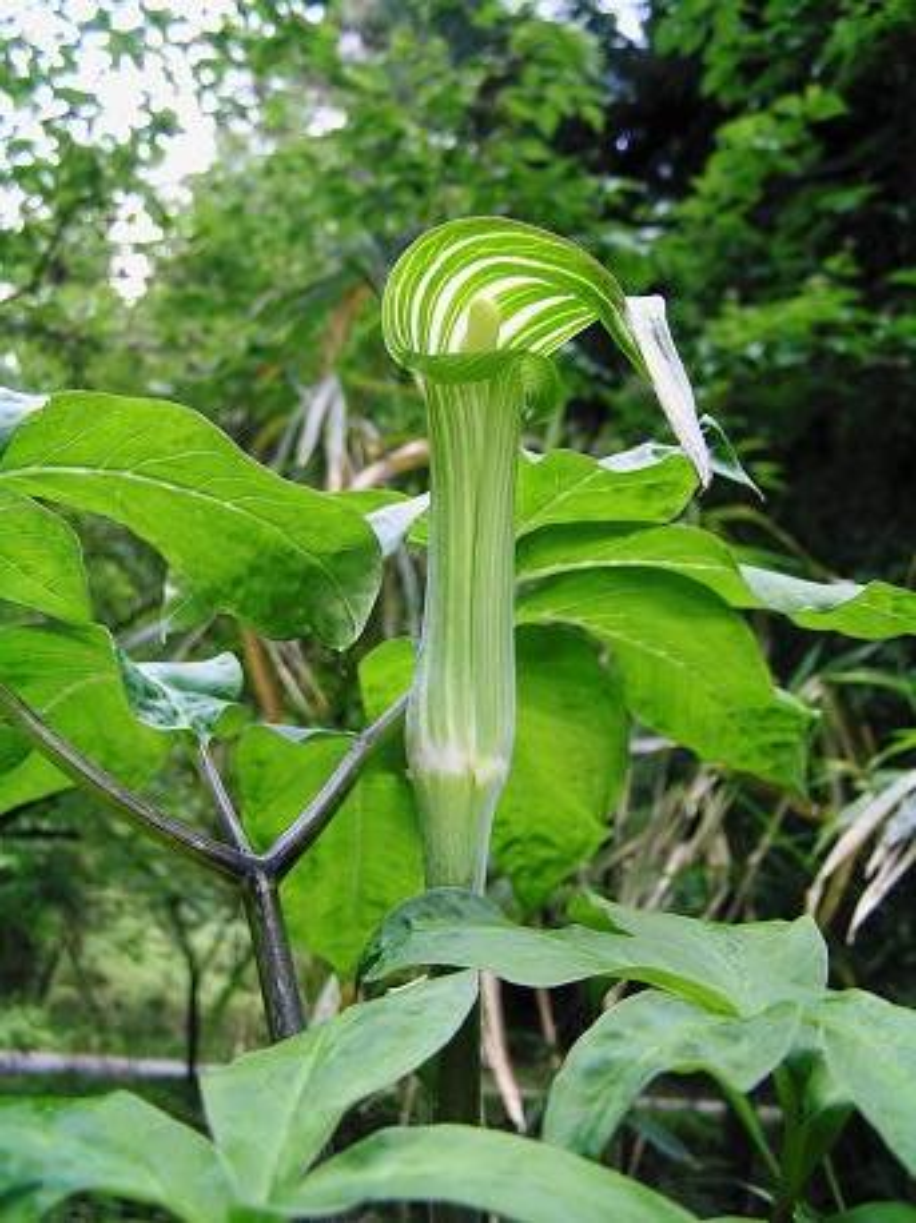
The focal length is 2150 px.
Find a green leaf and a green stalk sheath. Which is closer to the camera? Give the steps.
Green leaf: pixel (610, 951), depth ≈ 35.0 cm
Green stalk sheath: pixel (466, 628), depth ≈ 40.1 cm
Depths: 35.0 < 40.1
Closer to the camera: green leaf
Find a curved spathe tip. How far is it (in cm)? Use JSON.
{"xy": [668, 377], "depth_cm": 35.8}
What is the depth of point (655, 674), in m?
0.51
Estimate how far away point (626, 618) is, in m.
0.49
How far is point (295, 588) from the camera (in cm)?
44.3
